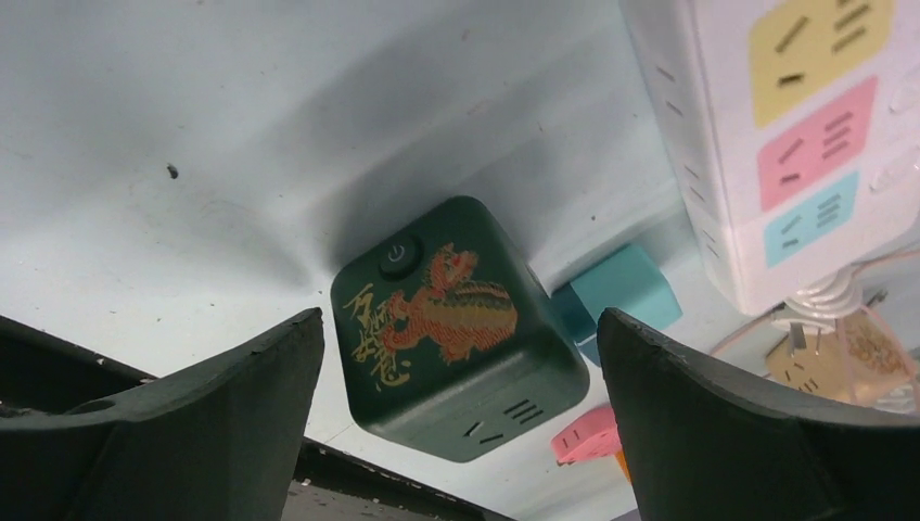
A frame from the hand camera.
Q1. If this were one lens of a stereo pair, which would show the smaller disparity between left and right images: the white power strip at x=783, y=78 or the small teal plug at x=624, y=282?
A1. the small teal plug

Q2. In the camera image, the small teal plug at x=624, y=282 is present on which side of the white power strip at x=783, y=78: right or left?
A2. left

Q3. Which is safer from a crop that removes the bottom part of the photo, the small teal plug at x=624, y=282 or the white power strip at x=783, y=78?
A3. the white power strip

Q4. If the picture were reflected across its vertical centre line, is the white power strip at x=783, y=78 then to the left or right of the small teal plug at x=624, y=282?
A4. left

Q5. Moving at the same steady speed straight from the camera, which could the gripper reach first, the small teal plug at x=624, y=282 or the white power strip at x=783, y=78?
A5. the white power strip

